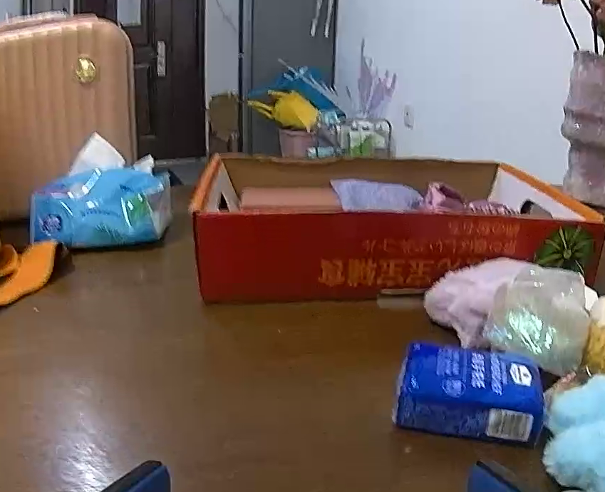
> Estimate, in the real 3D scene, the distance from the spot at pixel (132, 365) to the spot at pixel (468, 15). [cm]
roughly 159.1 centimeters
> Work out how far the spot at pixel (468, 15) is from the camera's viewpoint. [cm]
Approximately 152.5 centimeters.
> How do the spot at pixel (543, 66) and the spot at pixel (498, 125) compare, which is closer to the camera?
the spot at pixel (543, 66)
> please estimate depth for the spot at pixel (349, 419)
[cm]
Its depth is about 26.2 centimeters.
